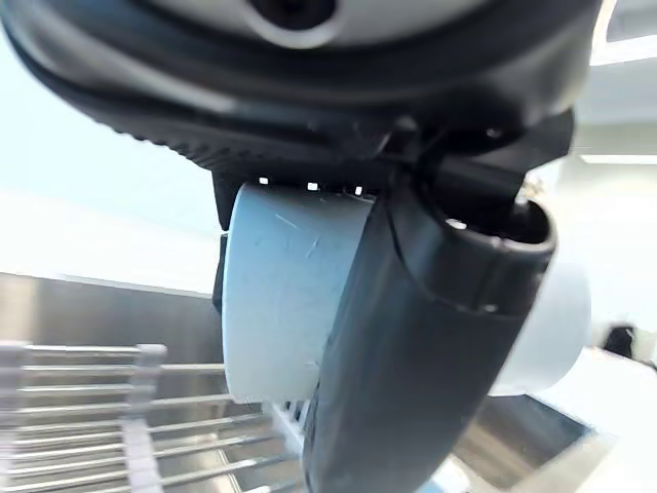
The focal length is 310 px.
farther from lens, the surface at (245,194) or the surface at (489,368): The surface at (245,194).
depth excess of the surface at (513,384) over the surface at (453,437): 2.5 cm.
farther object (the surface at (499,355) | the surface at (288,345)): The surface at (288,345).
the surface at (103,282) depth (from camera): 36.4 cm.
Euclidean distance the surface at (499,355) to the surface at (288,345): 5.2 cm.
